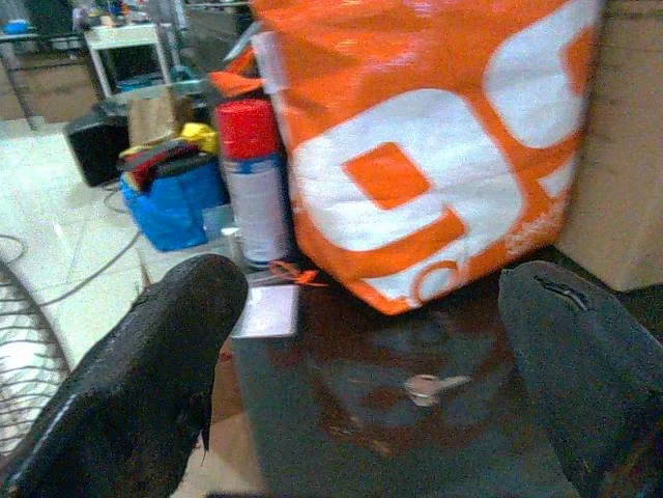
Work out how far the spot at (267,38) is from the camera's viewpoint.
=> approx. 35 cm
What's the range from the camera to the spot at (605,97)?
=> approx. 42 cm
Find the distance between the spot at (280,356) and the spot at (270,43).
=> approx. 29 cm
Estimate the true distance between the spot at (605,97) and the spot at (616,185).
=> approx. 9 cm
